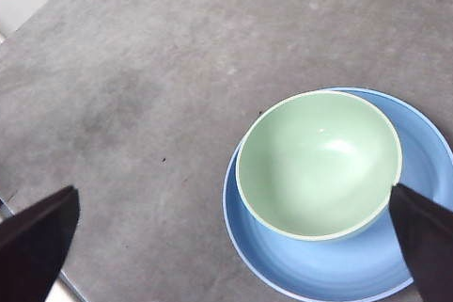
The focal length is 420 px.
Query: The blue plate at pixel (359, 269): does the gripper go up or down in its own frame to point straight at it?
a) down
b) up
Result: a
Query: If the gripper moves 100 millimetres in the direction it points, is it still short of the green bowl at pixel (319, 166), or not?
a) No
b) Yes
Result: b
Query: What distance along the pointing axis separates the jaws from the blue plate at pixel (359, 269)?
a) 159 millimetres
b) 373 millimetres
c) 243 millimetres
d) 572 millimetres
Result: a
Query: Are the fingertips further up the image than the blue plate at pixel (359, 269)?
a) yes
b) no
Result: a
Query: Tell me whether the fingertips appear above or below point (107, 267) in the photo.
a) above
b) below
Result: a
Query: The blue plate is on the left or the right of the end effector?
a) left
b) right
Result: b
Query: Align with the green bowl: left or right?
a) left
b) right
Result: b
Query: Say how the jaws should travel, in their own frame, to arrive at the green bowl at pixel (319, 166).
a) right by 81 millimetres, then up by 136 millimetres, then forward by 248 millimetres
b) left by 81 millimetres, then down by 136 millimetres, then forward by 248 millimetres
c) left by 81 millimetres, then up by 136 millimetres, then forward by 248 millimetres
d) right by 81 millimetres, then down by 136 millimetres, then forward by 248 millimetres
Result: d
